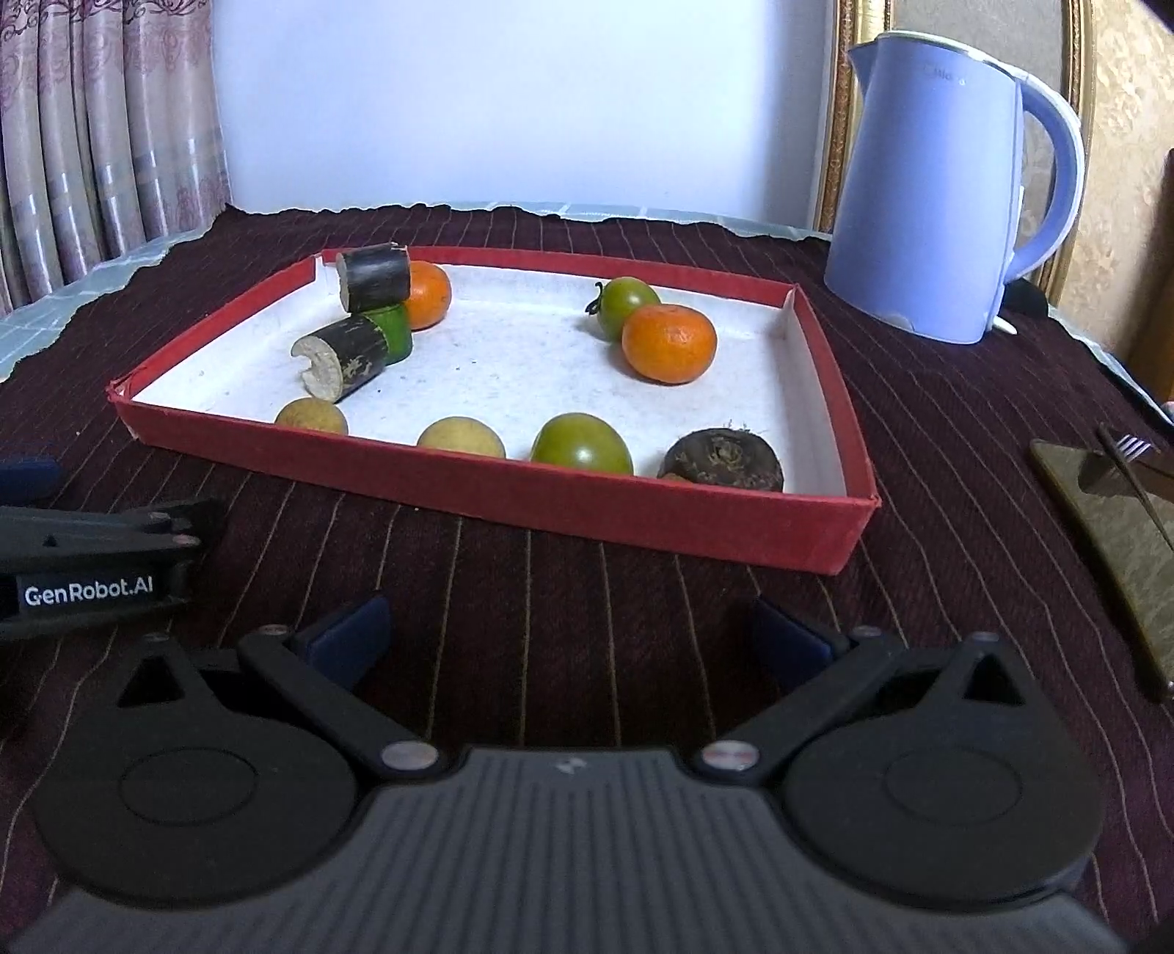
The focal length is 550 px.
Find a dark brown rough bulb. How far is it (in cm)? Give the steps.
Pixel: (719, 455)
Opposite edges: (669, 450), (780, 464)
Apparent size = √((780 - 669)² + (464 - 450)²) = 112 px
Actual size ≈ 3.8 cm
Distance from the camera = focal length × actual size / apparent size = 550 × 3.8 / 112 = 18.7 cm
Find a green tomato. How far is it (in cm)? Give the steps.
Pixel: (580, 442)
Opposite edges: (537, 435), (626, 446)
Apparent size = √((626 - 537)² + (446 - 435)²) = 90 px
Actual size ≈ 2.8 cm
Distance from the camera = focal length × actual size / apparent size = 550 × 2.8 / 90 = 17.1 cm
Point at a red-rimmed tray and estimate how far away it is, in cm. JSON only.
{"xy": [185, 376], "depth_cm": 24.1}
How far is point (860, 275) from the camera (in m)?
0.362
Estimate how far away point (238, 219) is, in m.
0.628
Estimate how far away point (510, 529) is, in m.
0.182
